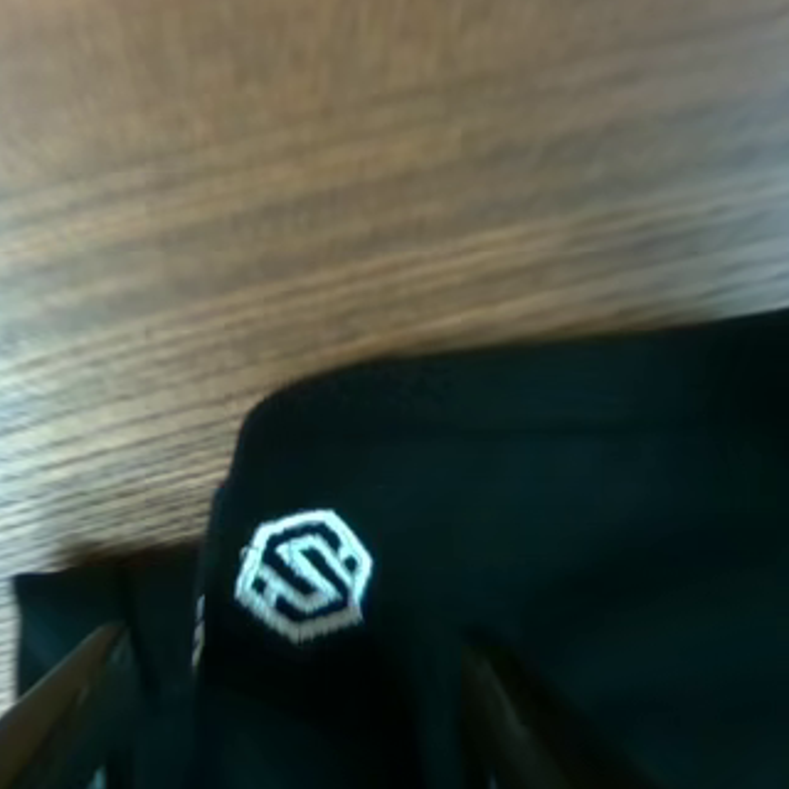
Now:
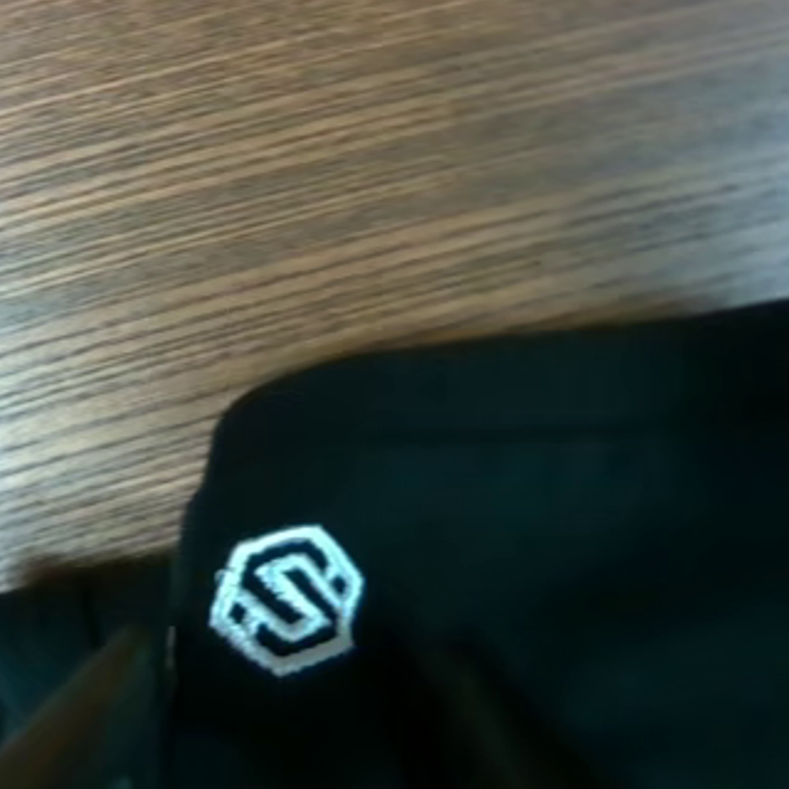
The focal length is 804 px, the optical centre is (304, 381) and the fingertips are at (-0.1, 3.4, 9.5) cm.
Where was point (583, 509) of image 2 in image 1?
[580, 503]
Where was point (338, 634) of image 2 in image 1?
[349, 606]
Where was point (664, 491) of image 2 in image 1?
[657, 488]
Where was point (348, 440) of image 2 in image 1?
[363, 438]
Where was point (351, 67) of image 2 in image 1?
[369, 100]
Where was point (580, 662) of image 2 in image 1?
[577, 645]
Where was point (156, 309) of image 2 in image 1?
[189, 319]
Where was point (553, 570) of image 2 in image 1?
[552, 560]
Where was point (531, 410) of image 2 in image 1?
[531, 413]
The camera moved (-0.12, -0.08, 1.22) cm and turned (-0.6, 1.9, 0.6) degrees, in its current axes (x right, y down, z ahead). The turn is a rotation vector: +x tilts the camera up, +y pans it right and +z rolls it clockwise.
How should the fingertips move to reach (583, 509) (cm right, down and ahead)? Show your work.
In image 1: (580, 503)
Lens distortion: small
Without the rotation = (580, 503) rotated by (0.6, -1.9, -0.6) degrees = (551, 490)
Parallax in x = 551 − 583 = -32 px
Pixels from centre = 551 − 304 = 247 px
Depth = (focal length × move right − pixels from centre × move ahead) / parallax = (804 × (-0.12) − 247 × 1.22) / (-32) = (-96.48 − 301.34) / (-32) = -397.82 / (-32) = 12.4 cm
Right of the camera = (x − centre x) × depth / focal length = (583 − 304) × 12.4 / 804 = 4.3 cm
Down from the camera = (y − centre y) × depth / focal length = (509 − 381) × 12.4 / 804 = 2.0 cm
From the fingertips = (right, down, depth) − fingertips = (4.3, 2.0, 12.4) − (-0.1, 3.4, 9.5) = (4.4, -1.4, 2.9) cm
Between the fingers? no
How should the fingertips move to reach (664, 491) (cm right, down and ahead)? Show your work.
In image 1: (657, 488)
Lens distortion: small
Without the rotation = (657, 488) rotated by (0.6, -1.9, -0.6) degrees = (626, 475)
Parallax in x = 626 − 664 = -38 px
Pixels from centre = 626 − 304 = 322 px
Depth = (focal length × move right − pixels from centre × move ahead) / parallax = (804 × (-0.12) − 322 × 1.22) / (-38) = (-96.48 − 392.84) / (-38) = -489.32 / (-38) = 12.9 cm
Right of the camera = (x − centre x) × depth / focal length = (664 − 304) × 12.9 / 804 = 5.8 cm
Down from the camera = (y − centre y) × depth / focal length = (491 − 381) × 12.9 / 804 = 1.8 cm
From the fingertips = (right, down, depth) − fingertips = (5.8, 1.8, 12.9) − (-0.1, 3.4, 9.5) = (5.9, -1.6, 3.4) cm
Between the fingers? no
